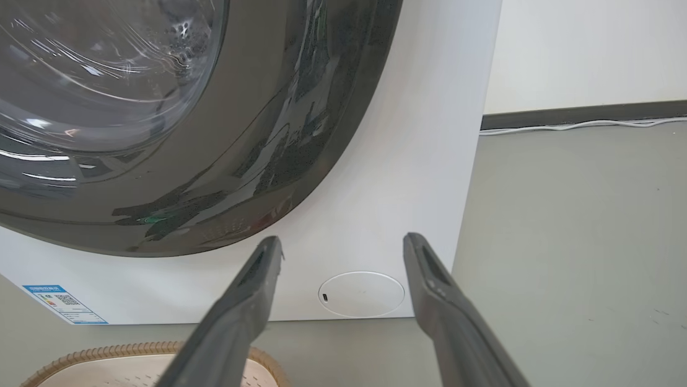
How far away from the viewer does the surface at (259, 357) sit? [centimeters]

About 28.5 centimeters from the camera.

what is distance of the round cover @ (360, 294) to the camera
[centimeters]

38.6 centimeters.

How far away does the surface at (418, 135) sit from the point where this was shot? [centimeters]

About 22.3 centimeters.

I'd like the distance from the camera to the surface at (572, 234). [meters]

It's 0.513 meters away.

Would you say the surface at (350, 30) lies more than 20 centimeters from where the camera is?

No

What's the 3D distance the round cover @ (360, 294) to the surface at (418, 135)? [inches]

I get 9.4 inches.

